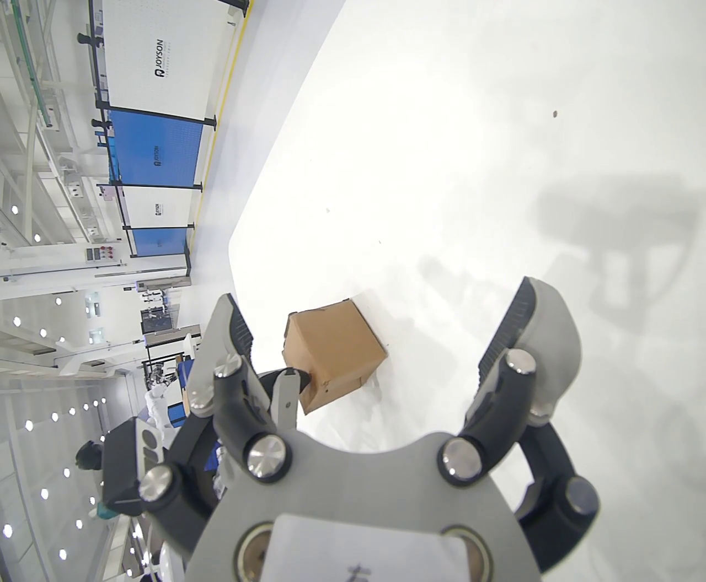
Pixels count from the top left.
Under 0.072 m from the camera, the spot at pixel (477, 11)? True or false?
false
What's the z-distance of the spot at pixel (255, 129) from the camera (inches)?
Approximately 97.5 in.
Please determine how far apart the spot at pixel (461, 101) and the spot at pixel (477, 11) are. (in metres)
My estimate is 0.061 m.
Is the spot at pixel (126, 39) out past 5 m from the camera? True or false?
false
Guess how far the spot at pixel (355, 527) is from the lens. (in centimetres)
About 4.6 cm from the camera.
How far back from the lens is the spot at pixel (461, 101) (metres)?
Maybe 0.197 m.
